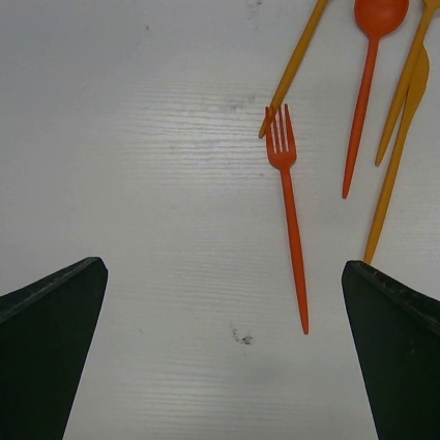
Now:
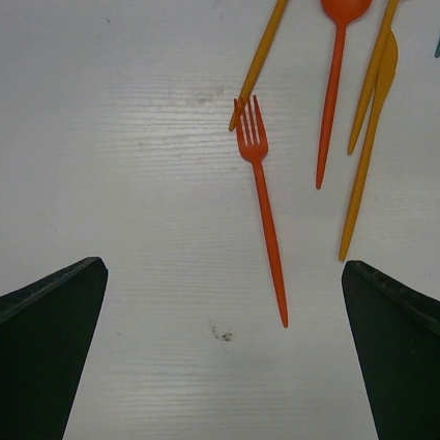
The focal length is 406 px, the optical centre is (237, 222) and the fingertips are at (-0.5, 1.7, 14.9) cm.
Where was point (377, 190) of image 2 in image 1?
[403, 203]
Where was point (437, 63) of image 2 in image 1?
out of view
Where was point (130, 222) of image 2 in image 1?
[156, 222]
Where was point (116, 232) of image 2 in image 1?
[141, 232]
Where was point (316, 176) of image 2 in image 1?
[342, 186]
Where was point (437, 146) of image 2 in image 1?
out of view
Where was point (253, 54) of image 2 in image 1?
[285, 64]
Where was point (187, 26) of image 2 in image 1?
[223, 35]
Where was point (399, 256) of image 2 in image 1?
[423, 268]
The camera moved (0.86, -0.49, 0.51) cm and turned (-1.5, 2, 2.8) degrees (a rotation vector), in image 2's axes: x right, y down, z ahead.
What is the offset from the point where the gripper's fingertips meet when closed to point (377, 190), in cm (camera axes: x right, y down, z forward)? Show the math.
Match in image 1: (403, 203)
Lens distortion: small
With the camera's turn undone = (403, 203) rotated by (1.5, -2, -2.8) degrees = (386, 185)
Shift in x = 386 - 377 = 9 px, too small to triangulate
Estimated depth: about 31.0 cm
Right of the camera = (x - centre x) * depth / focal length = (377 - 237) * 31.0 / 406 = 10.7 cm
Down from the camera = (y - centre y) * depth / focal length = (190 - 222) * 31.0 / 406 = -2.4 cm
Offset = (right, down, depth) - fingertips = (10.7, -2.4, 31.0) - (-0.5, 1.7, 14.9) = (11.2, -4.1, 16.1) cm
Between the fingers? no
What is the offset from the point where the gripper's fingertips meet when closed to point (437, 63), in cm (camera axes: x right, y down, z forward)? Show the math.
Match in image 1: out of view, so can't triangulate
Estimated depth: about 31.3 cm
Right of the camera: about 15.6 cm
Down from the camera: about -12.4 cm
Offset = (right, down, depth) - fingertips = (15.6, -12.4, 31.3) - (-0.5, 1.7, 14.9) = (16.1, -14.1, 16.4) cm
Between the fingers? no
